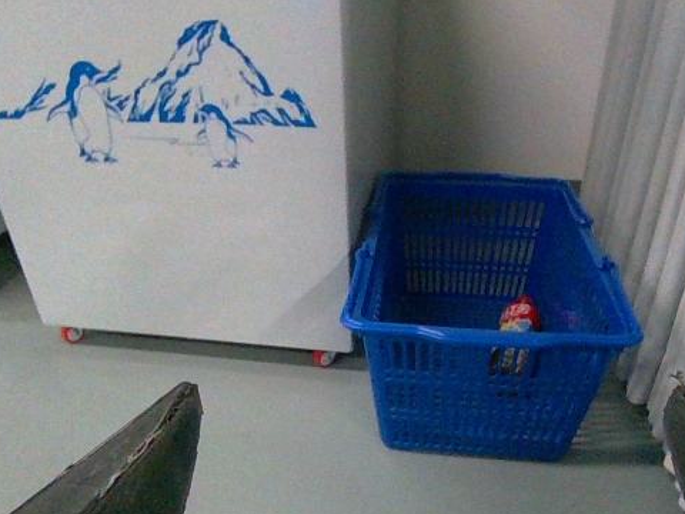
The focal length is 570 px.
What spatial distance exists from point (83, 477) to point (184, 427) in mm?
20

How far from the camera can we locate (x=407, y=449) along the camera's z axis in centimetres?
79.2

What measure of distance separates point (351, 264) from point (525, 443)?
0.344 m

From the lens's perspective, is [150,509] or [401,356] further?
[401,356]

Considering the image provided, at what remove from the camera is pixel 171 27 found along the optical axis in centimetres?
68.7

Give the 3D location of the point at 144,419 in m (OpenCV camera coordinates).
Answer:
(-0.030, 0.025, 0.089)

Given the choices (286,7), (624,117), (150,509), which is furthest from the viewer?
(624,117)

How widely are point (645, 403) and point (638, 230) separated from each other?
0.872 feet

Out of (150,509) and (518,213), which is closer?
(150,509)

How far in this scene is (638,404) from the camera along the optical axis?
2.739ft

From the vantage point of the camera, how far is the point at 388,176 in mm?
977

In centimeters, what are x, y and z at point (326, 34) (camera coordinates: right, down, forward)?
(-1.8, -25.4, 66.1)

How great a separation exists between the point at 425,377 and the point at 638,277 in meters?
0.383

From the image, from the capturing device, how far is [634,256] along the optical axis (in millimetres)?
841

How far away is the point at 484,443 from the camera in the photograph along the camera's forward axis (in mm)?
762

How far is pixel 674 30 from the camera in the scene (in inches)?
28.59

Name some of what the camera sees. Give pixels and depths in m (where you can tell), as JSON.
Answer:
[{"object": "drink", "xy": [518, 317], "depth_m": 0.914}, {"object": "blue plastic basket", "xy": [490, 337]}]

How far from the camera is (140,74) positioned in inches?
28.43
